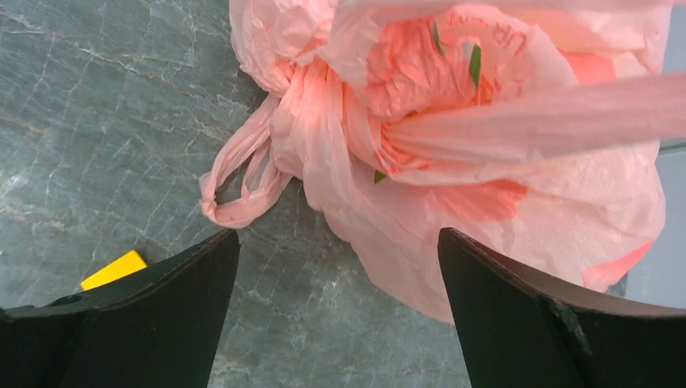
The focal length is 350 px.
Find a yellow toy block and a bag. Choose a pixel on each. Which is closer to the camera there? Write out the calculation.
Yellow toy block: at (120, 264), depth ≈ 16.6 cm
Bag: at (510, 151), depth ≈ 11.4 cm
Depths: 11.4 < 16.6
Closer: bag
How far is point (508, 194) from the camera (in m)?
0.154
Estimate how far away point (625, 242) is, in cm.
16.5
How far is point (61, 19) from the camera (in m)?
0.174
